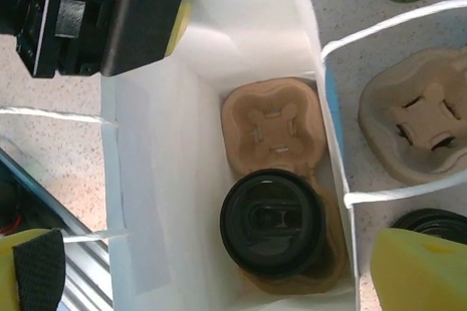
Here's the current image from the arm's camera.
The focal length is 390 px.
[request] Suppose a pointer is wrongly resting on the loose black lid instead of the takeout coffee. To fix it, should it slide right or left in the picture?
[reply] left
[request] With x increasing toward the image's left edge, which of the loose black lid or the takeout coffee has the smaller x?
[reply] the loose black lid
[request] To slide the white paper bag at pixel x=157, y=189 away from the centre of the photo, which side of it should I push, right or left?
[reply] right
